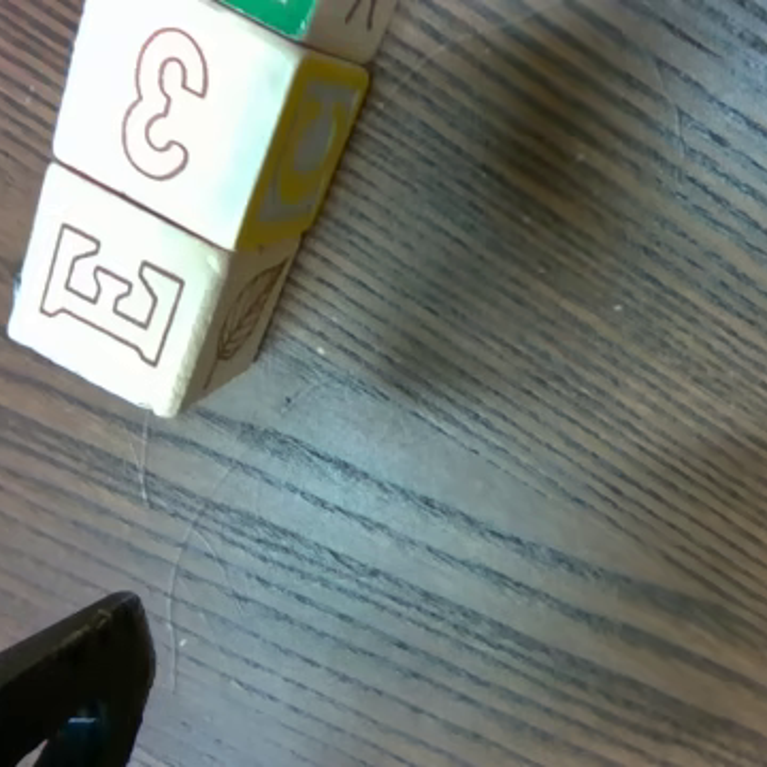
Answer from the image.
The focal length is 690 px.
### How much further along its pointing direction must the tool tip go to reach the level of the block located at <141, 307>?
Roughly 2.7 cm.

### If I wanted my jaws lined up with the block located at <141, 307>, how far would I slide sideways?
5.1 cm to the left.

